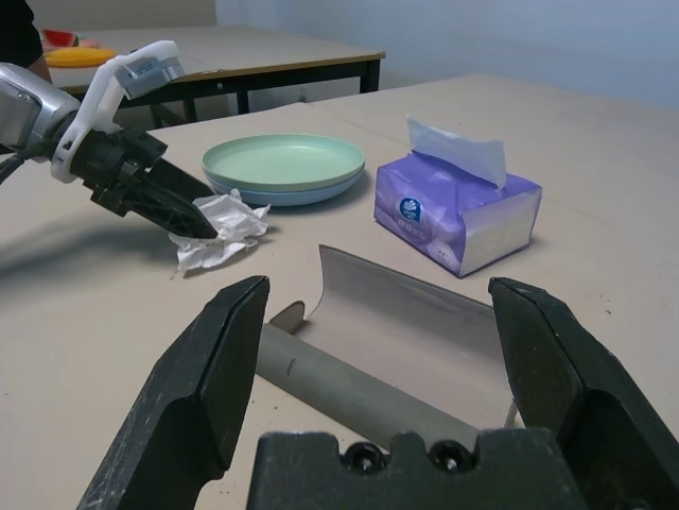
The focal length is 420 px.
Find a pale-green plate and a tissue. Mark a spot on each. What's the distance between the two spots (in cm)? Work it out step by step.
Pale-green plate: at (270, 164), depth: about 52.9 cm
Tissue: at (237, 223), depth: about 36.0 cm
Difference in the image plane: about 8.7 cm
Depth difference = 52.9 - 36.0 = 16.9 cm
Distance = sqrt(difference in the image plane^2 + depth difference^2) = sqrt(8.7^2 + 16.9^2) = 19.0 cm
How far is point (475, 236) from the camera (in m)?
0.337
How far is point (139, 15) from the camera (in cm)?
200.1
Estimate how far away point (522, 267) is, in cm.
36.6
